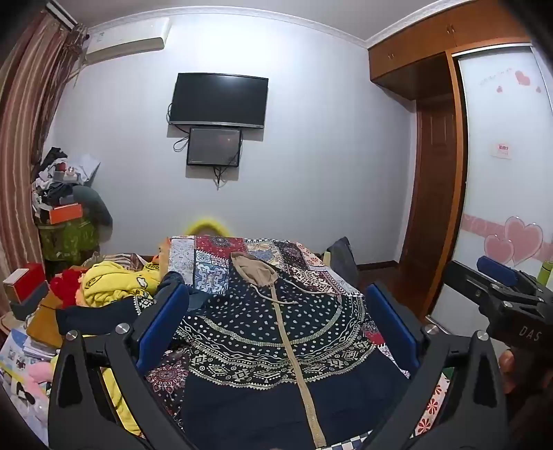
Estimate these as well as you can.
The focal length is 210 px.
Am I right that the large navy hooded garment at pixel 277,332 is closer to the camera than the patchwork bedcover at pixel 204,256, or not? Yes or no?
yes
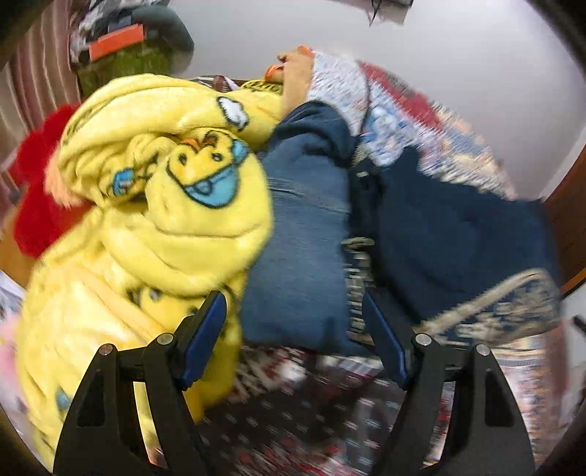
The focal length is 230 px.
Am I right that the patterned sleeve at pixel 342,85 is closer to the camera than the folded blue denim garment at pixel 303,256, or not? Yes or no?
no
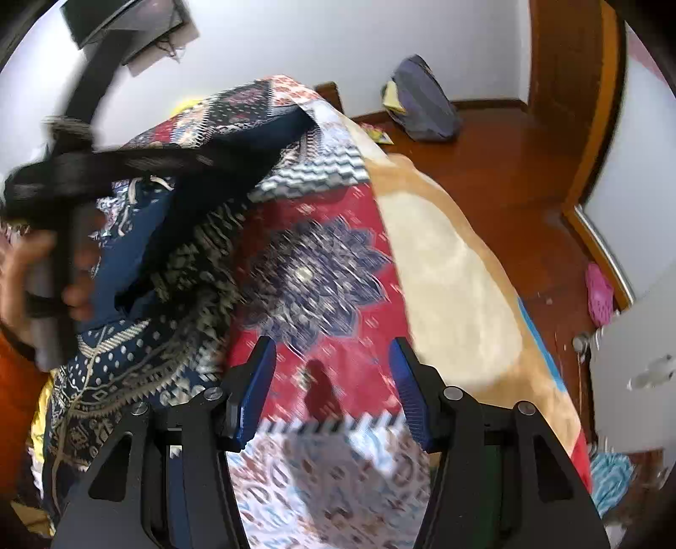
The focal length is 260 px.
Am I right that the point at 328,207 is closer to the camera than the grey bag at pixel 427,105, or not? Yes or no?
yes
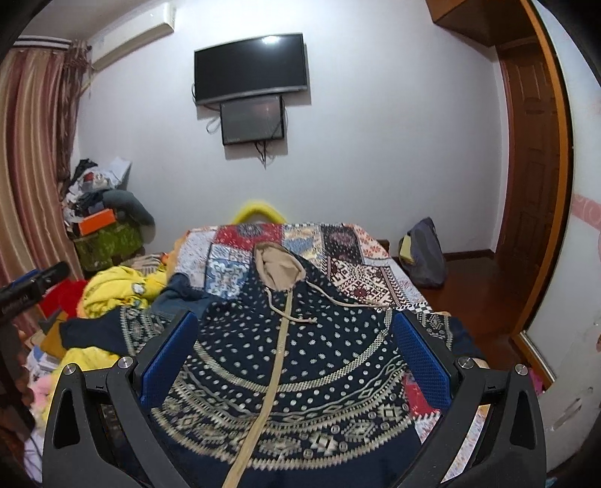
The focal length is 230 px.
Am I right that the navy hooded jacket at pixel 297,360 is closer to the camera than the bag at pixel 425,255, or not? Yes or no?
yes
